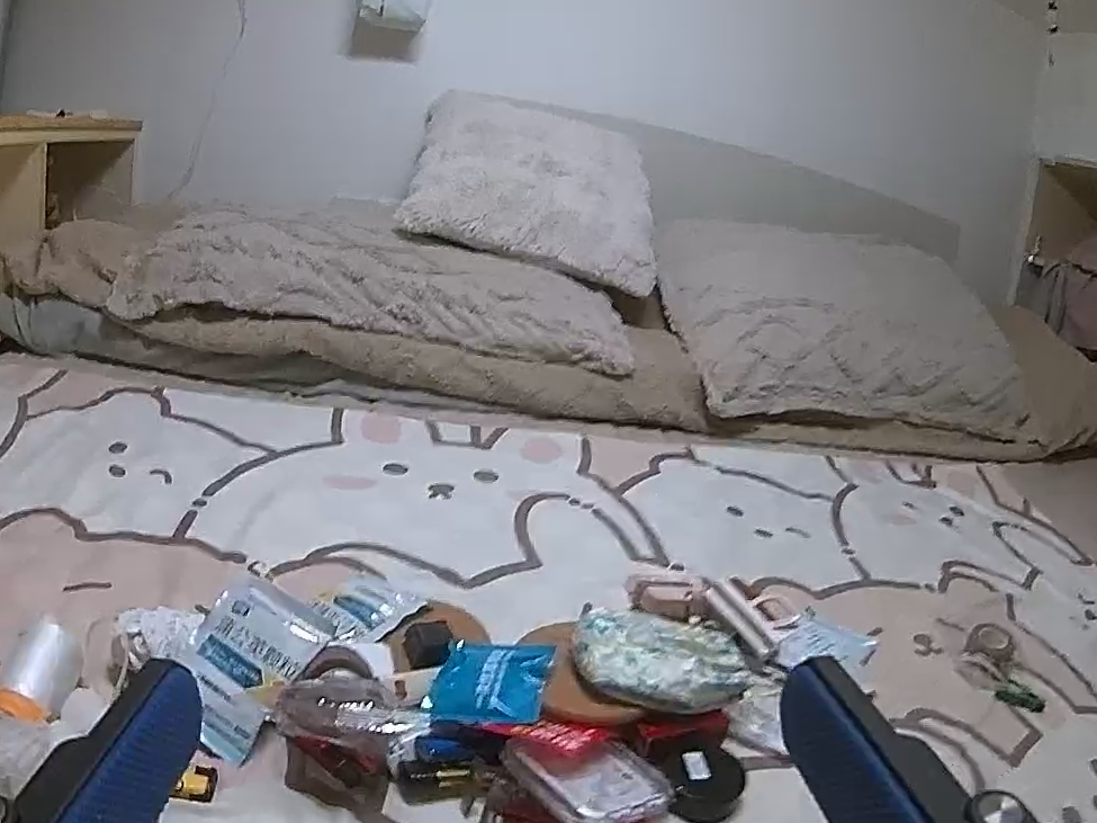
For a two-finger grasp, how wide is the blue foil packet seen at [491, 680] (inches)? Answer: Approx. 2.5 in
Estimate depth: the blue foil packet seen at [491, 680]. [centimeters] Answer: Approx. 36.7 cm
